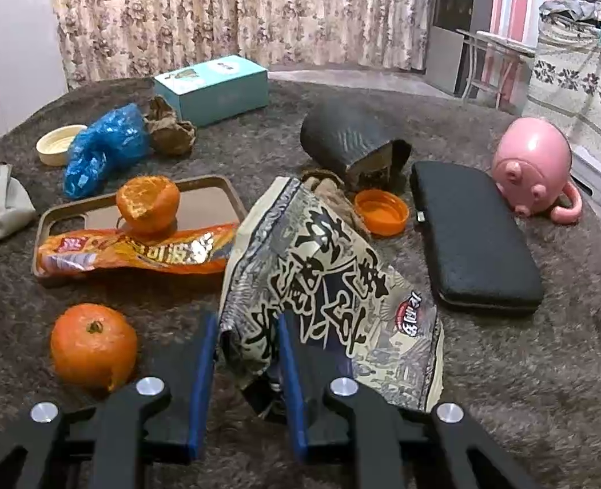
Tell me: the orange snack bag @ x=135, y=253 or the spot at pixel x=457, y=41, which is nearer the camera?
Answer:
the orange snack bag @ x=135, y=253
Quick one: depth of the whole tangerine @ x=92, y=345? In cm, please.
Answer:
12.8 cm
What is the distance between the camera and the spot at pixel x=262, y=39? In cm, please.
Answer:
212.9 cm
Give the depth of the brown tray @ x=221, y=196 relative to the camera. In cm, please.
Answer:
25.6 cm
